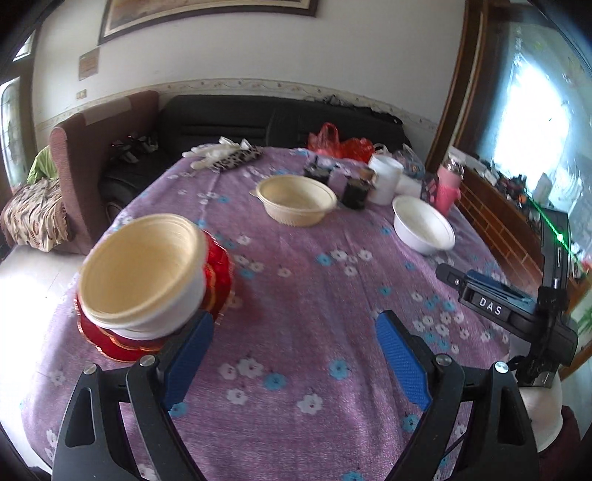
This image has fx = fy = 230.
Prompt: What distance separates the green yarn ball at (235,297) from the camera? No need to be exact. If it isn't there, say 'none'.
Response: none

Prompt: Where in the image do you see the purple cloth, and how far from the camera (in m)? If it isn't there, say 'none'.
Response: (314,296), 0.30 metres

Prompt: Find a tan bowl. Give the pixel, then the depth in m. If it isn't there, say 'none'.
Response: (296,200), 0.46 metres

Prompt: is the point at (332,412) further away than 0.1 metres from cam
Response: Yep.

